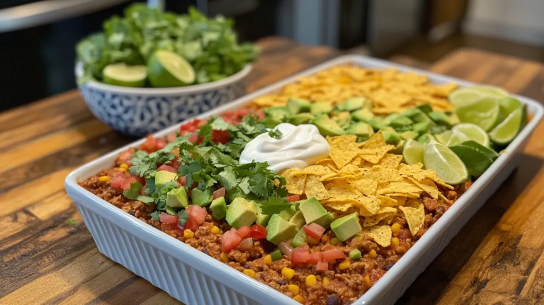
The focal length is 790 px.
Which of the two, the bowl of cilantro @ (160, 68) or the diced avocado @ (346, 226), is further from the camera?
bowl of cilantro

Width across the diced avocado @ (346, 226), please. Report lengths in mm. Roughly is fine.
16

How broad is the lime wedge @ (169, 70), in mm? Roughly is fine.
48

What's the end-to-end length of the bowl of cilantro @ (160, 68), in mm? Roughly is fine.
183

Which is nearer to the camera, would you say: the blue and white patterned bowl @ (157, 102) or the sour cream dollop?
sour cream dollop

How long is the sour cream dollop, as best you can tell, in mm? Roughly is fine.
74

